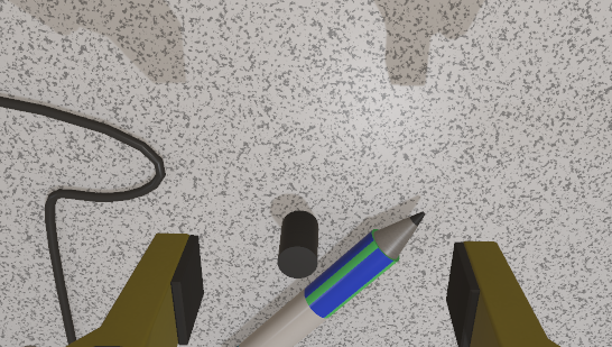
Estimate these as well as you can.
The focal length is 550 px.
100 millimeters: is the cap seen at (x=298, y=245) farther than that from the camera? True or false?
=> True.
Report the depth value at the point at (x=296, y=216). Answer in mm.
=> 232
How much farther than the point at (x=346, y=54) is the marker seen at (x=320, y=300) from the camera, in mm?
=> 40
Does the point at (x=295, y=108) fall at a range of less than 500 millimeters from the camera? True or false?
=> True.
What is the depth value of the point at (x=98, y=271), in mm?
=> 255
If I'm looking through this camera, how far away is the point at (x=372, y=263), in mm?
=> 228
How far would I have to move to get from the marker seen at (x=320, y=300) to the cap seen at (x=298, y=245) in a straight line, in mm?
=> 38
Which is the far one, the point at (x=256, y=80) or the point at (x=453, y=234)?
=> point at (x=453, y=234)
